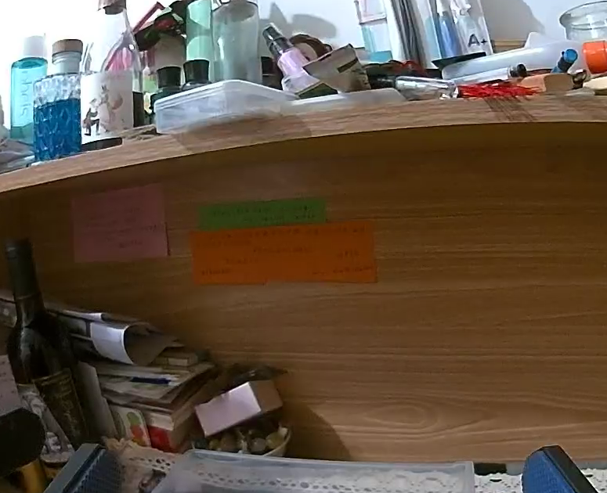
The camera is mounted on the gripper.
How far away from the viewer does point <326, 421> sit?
20.8 inches.
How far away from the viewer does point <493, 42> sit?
16.8 inches.
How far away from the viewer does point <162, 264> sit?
22.0 inches.
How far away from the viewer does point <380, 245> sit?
19.1 inches.
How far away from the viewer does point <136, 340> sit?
20.5 inches.
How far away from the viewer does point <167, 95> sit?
14.2 inches.
